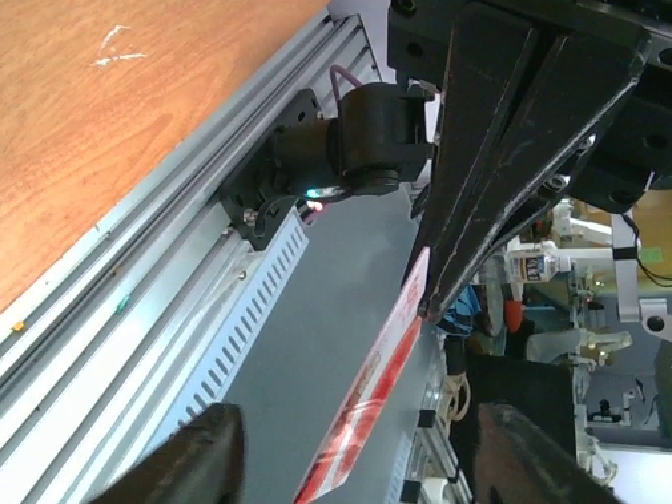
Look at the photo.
### When you look at this picture and think about how far things are from the camera, which would you say is nearer, the surface at 52,346 or the surface at 274,318?
The surface at 52,346.

### Between the surface at 205,354 and the surface at 257,253, what's the distance, in cm? Roughly is fine.
Roughly 10 centimetres.

### distance camera the surface at 269,355
Answer in cm. Roughly is fine.
Estimated at 47 centimetres.

### How far off is the surface at 379,144 from whoever took this picture, in cm? Roughly is fine.
Around 41 centimetres.

### Tell me whether the surface at 474,366 is closer to the camera than the surface at 257,253.
no

### Need depth of the surface at 205,354 from the camera. Answer in cm. Roughly is fine.
Somewhere near 40 centimetres.

